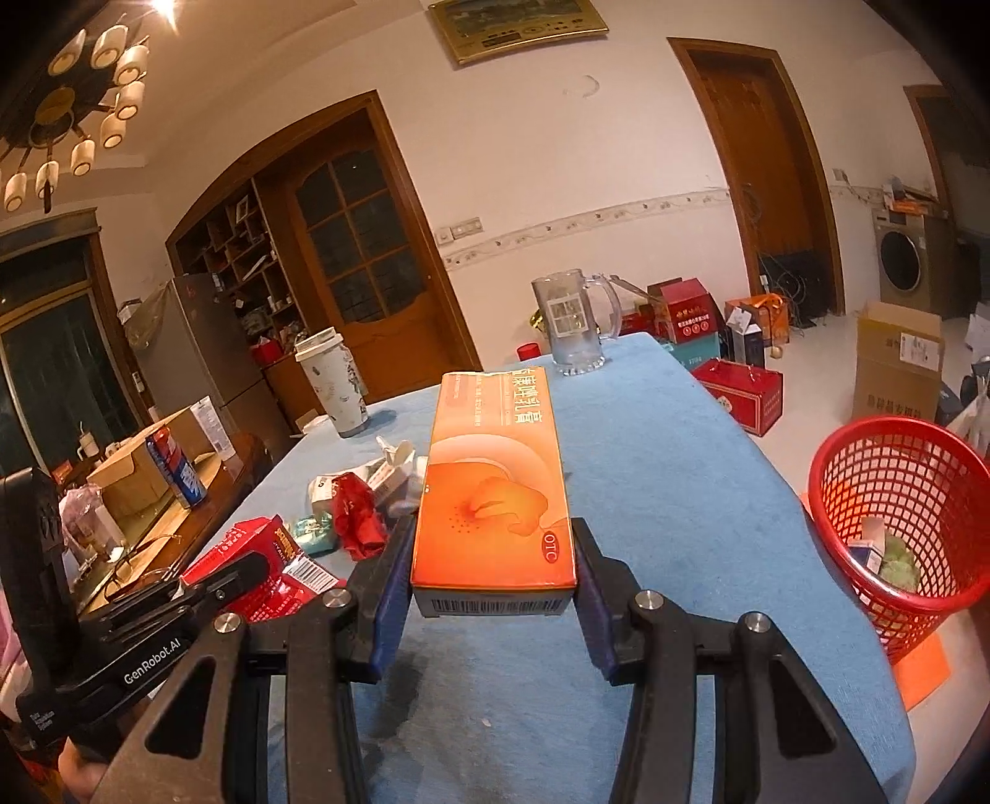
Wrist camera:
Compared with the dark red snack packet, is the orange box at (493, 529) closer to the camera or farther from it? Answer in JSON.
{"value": "closer"}
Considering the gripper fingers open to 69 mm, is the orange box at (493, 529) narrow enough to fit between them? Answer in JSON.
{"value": true}
